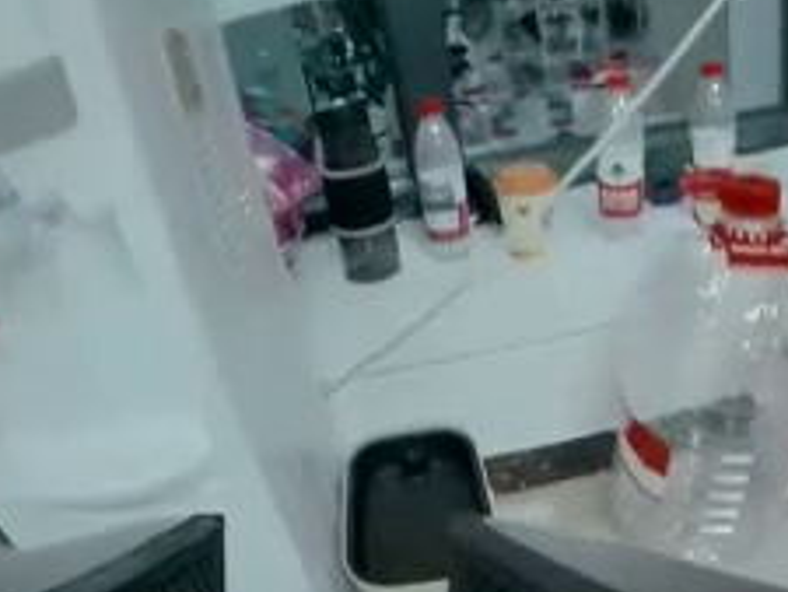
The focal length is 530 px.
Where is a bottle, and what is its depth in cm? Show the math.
Pixel: (439, 169)
Edges: (431, 99), (449, 256)
Size in the image = √((449 - 431)² + (256 - 99)²) = 158 px
True size ≈ 21.7 cm
Depth = focal length × true size / size in the image = 530 × 21.7 / 158 = 72.8 cm
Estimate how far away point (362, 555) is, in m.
0.601
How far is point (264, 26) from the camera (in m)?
0.856
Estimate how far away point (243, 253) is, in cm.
46.1
